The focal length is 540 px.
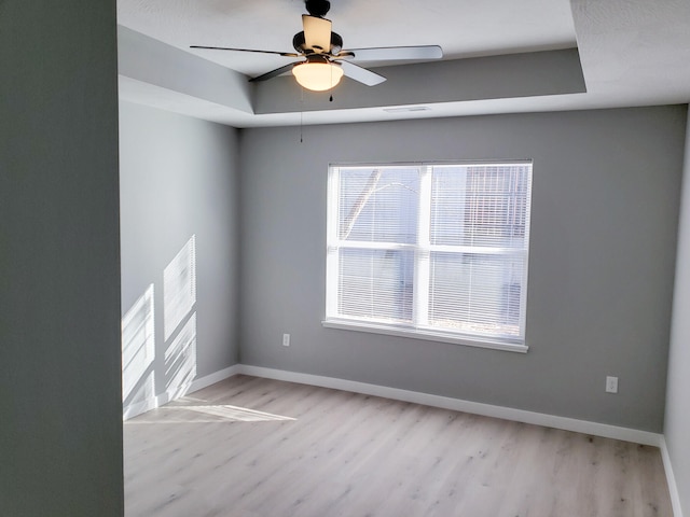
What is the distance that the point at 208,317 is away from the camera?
506cm

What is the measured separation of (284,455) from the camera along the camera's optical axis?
11.9 ft

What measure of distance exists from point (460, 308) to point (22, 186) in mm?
3990

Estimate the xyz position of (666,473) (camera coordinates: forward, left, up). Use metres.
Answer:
(3.40, -2.02, -1.35)

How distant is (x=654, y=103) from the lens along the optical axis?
3.63 metres

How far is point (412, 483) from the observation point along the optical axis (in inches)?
129

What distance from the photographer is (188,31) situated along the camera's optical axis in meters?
3.22

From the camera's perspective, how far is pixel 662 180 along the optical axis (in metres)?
3.72

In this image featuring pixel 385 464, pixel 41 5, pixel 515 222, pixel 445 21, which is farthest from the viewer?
pixel 515 222

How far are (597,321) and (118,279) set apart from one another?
147 inches

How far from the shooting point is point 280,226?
17.1 feet

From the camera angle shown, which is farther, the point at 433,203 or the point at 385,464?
the point at 433,203

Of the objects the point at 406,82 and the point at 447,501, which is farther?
the point at 406,82

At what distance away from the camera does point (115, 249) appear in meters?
1.04

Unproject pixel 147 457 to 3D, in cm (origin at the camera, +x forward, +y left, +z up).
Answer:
(357, 131, -131)

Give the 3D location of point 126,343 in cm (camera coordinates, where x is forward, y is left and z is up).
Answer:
(410, 165, -64)

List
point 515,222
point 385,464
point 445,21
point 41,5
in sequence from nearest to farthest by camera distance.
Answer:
point 41,5
point 445,21
point 385,464
point 515,222

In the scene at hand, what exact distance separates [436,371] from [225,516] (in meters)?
2.24

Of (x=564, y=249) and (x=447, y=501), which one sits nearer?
(x=447, y=501)

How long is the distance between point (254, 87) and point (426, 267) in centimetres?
208

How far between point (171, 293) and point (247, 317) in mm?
1042

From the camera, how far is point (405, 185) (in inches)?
184

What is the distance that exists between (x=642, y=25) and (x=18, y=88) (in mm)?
2076
